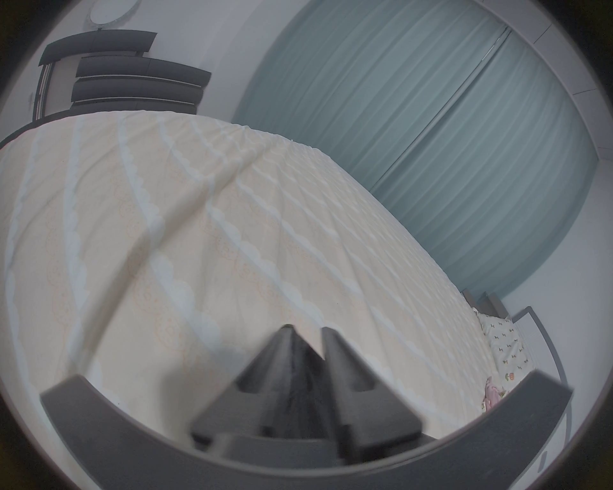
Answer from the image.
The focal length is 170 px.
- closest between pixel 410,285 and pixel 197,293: pixel 197,293
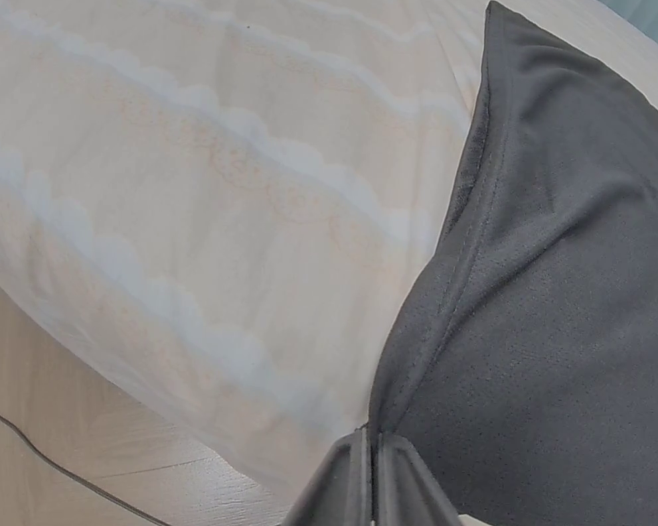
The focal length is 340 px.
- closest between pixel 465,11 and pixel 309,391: pixel 309,391
